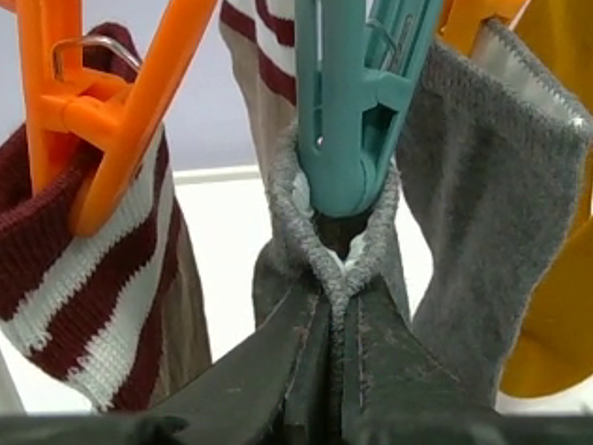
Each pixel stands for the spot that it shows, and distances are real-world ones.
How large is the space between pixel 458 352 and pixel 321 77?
0.112m

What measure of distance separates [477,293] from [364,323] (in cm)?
9.4

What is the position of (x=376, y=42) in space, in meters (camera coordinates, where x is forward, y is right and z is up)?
(0.131, 0.014, 0.032)

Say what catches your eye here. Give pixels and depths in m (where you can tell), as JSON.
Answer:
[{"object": "orange clip", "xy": [77, 81]}, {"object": "grey sock", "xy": [490, 196], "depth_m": 0.178}, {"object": "teal clip", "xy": [340, 62], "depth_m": 0.122}]

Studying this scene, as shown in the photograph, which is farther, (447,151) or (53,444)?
(447,151)

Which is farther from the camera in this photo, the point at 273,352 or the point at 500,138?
the point at 500,138

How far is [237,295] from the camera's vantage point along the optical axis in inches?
22.84

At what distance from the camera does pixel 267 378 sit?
0.091 metres

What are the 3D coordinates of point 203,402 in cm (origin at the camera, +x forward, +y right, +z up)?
(8.3, -1.0, -2.0)

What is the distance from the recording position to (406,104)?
5.32 inches

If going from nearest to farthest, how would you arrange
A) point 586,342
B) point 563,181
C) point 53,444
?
point 53,444 < point 563,181 < point 586,342

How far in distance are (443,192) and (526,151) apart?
3.2 cm

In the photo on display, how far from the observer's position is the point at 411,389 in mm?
85

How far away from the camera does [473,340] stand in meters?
0.204

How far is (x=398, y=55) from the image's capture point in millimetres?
136

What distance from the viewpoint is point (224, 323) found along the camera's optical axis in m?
0.560

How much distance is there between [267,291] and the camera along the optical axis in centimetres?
14.6

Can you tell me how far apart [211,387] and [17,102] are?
609mm
